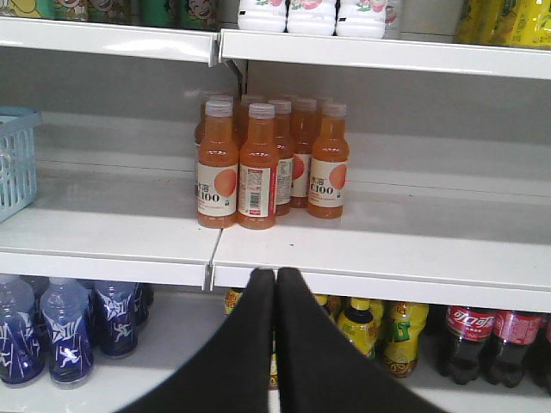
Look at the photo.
is the surface at (376, 189) nearer to camera compared to the surface at (318, 251)
nope
Between the surface at (341, 125) and the surface at (479, 168), how much farther out is the latter, in centimetres? No need to be exact.
16 centimeters
depth of the surface at (29, 212)
Answer in centimetres. No need to be exact.
69 centimeters
